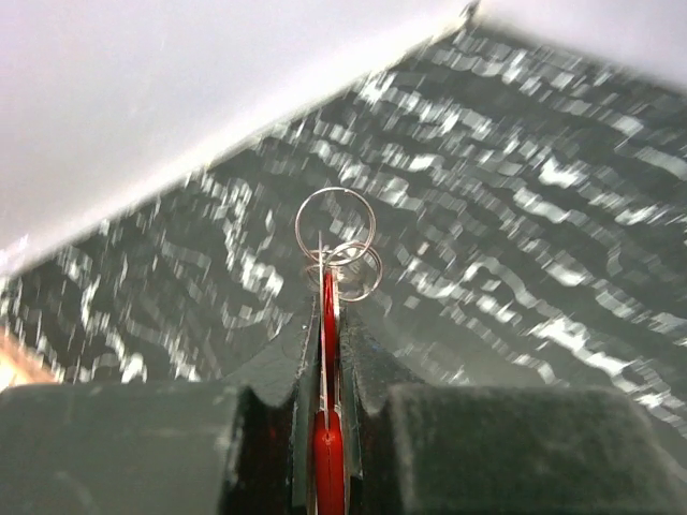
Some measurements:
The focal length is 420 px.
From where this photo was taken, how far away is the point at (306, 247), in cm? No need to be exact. 40 cm
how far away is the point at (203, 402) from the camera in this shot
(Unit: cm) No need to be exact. 3 cm
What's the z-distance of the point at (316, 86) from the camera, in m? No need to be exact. 0.56 m
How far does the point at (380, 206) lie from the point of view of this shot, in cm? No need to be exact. 43 cm
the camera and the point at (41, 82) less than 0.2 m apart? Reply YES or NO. NO
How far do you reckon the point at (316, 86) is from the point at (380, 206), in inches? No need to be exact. 9 in
